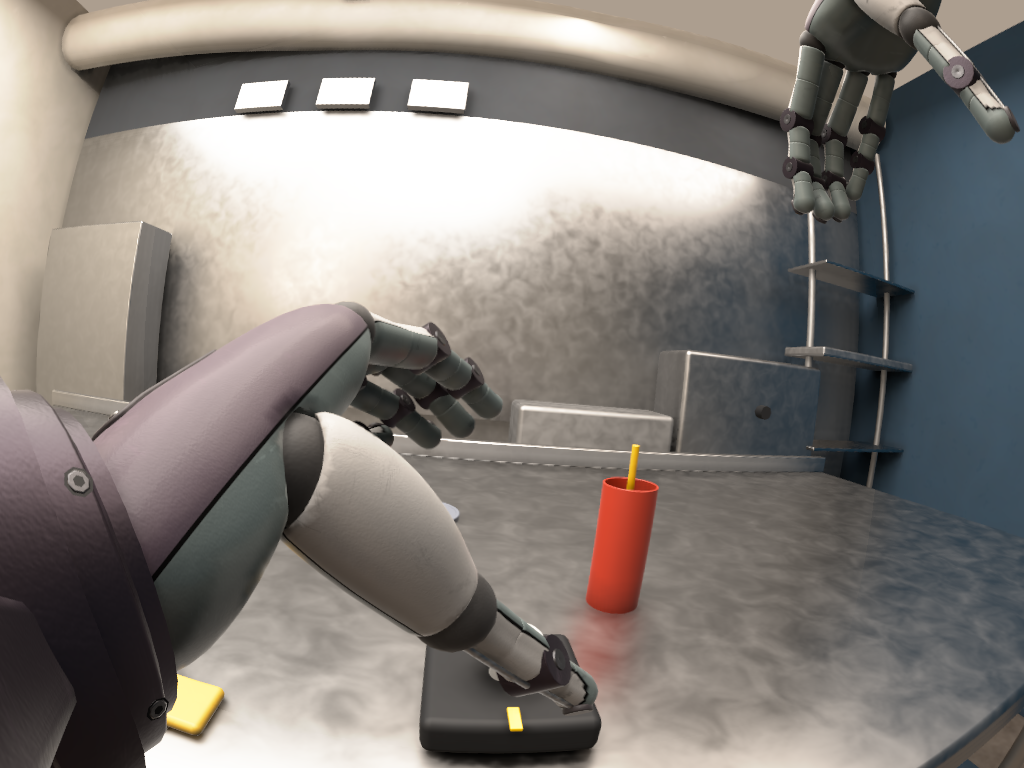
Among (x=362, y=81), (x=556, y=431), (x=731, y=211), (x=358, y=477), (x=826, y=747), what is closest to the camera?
(x=358, y=477)

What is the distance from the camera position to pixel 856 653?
330mm

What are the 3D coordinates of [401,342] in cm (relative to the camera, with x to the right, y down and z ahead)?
(-3.6, -1.3, 14.8)

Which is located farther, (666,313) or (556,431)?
(666,313)

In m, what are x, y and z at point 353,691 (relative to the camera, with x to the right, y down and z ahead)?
(-0.120, 0.232, 0.288)

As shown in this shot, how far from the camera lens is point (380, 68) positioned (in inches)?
69.15

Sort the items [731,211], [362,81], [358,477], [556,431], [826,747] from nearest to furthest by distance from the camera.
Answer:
1. [358,477]
2. [826,747]
3. [556,431]
4. [362,81]
5. [731,211]

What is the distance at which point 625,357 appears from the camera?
1.95 meters

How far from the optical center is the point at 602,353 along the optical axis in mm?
1933

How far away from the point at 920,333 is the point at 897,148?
103.7 centimetres

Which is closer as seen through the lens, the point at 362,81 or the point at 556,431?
the point at 556,431

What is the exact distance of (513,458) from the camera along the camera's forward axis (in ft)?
3.92

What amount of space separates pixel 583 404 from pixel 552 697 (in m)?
1.84

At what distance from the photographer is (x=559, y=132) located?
6.111 feet

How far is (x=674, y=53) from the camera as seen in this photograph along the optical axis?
169.3 centimetres

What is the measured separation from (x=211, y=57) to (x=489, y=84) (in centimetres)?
148.7

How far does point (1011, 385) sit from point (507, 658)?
2.29 meters

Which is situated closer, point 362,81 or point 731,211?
point 362,81

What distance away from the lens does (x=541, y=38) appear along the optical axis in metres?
1.69

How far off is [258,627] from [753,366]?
5.877 ft

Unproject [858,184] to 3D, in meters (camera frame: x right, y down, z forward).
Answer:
(0.219, -0.126, 0.221)

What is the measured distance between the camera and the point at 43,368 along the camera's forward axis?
1.38m

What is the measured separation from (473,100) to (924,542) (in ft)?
7.18
